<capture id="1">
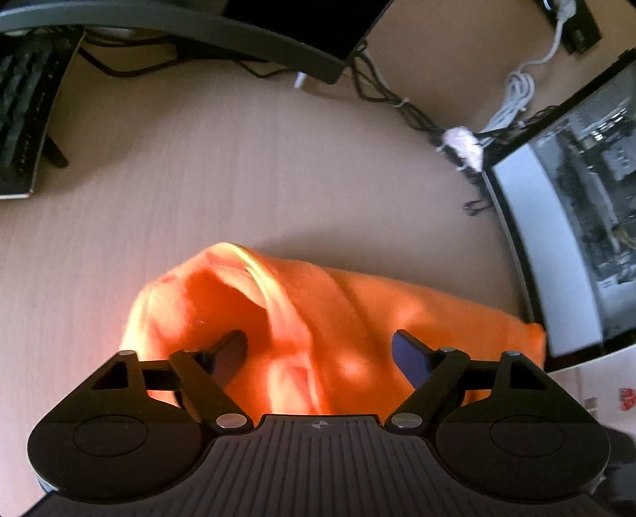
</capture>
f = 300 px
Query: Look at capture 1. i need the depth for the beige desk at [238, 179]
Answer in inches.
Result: 8.2 in
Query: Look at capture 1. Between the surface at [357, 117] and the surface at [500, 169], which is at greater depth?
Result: the surface at [500, 169]
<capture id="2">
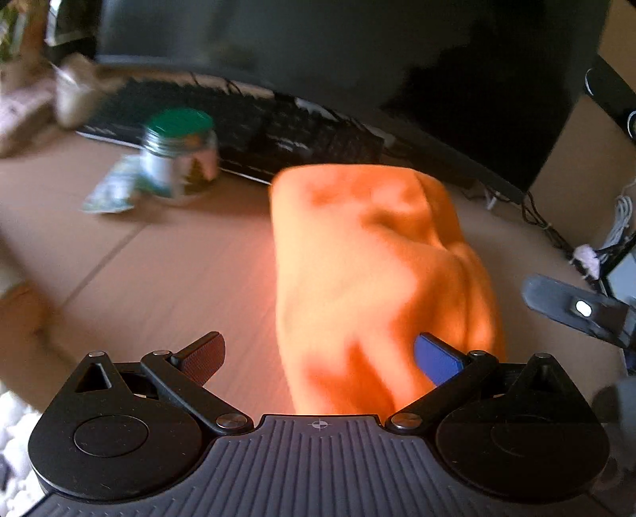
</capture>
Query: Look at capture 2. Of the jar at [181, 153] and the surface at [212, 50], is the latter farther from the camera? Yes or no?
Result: yes
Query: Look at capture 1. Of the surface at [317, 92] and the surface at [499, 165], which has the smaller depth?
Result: the surface at [317, 92]
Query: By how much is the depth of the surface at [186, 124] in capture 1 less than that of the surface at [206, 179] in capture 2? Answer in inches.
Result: 3.5 in
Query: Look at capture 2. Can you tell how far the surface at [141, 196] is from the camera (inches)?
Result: 10.9 in
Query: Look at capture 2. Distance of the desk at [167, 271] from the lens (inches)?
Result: 9.2 in
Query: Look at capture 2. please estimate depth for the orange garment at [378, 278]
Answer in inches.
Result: 7.3 in
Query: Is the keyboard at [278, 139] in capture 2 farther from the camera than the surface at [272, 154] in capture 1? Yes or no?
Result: yes
